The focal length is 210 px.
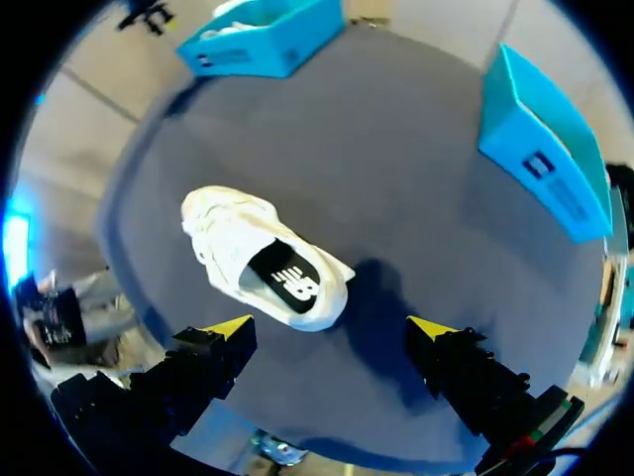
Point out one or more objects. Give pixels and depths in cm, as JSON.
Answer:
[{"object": "white shoe", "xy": [263, 260], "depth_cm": 25.9}]

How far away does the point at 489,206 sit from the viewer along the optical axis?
0.27 m

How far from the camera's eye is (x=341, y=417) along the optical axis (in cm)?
25.6

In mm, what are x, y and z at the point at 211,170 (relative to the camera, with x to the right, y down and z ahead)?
(-223, -139, 328)

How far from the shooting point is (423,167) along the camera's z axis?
28.8cm

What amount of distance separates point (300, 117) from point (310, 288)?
0.946 feet

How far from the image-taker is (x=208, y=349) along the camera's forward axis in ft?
0.21

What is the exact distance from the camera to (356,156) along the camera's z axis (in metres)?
0.30

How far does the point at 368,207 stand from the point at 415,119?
0.635 feet

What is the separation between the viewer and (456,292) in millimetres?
263

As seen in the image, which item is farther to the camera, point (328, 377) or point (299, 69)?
point (299, 69)

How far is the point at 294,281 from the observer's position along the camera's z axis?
9.81 inches

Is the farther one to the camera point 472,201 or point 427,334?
point 472,201

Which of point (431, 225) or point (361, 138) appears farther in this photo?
point (361, 138)

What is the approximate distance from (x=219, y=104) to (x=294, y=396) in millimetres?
606

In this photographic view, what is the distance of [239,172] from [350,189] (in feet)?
0.63

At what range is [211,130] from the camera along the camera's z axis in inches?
13.45

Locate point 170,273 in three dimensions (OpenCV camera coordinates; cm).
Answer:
(-31.0, 5.7, 31.6)
